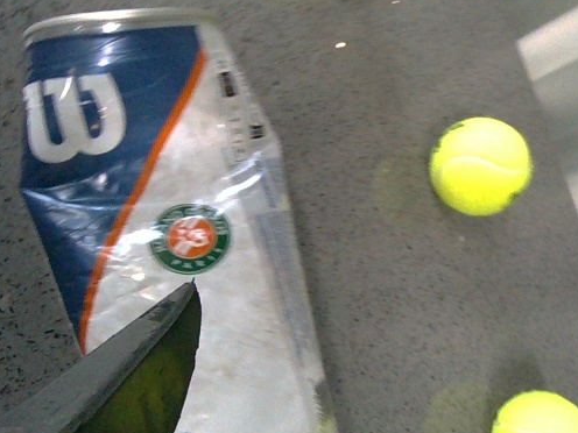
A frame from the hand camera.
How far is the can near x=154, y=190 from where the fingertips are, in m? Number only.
0.112
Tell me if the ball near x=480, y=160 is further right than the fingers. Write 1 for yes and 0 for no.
1
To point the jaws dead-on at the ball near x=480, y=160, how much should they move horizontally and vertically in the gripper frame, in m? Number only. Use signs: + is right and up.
[0.077, -0.062]
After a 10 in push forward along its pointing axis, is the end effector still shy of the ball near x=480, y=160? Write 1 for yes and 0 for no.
0
